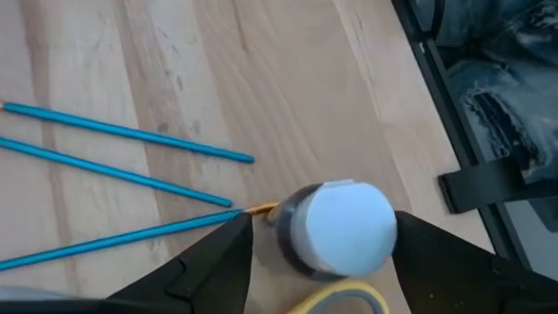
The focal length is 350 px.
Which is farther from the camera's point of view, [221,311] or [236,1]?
[236,1]

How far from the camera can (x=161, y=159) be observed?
189mm

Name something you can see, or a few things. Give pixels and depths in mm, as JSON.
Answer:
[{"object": "white cap", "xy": [339, 229], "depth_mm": 94}]

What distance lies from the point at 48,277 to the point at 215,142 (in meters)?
0.10

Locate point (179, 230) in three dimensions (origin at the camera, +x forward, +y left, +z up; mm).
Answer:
(179, 52, -38)

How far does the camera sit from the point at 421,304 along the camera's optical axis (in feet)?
0.28

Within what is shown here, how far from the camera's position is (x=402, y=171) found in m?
0.21

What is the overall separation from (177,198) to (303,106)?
0.298ft

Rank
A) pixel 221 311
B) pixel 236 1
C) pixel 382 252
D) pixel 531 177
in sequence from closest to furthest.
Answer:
pixel 221 311, pixel 382 252, pixel 236 1, pixel 531 177

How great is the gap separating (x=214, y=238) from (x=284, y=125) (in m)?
0.13

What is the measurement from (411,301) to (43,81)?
206 mm

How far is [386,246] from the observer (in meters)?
0.10

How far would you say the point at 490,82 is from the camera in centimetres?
48.8

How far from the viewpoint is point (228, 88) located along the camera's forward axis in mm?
207

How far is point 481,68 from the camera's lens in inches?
19.97

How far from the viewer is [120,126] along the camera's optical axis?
18.8 cm

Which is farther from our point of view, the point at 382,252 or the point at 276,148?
the point at 276,148

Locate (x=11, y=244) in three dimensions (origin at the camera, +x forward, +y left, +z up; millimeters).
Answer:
(166, 128, -42)
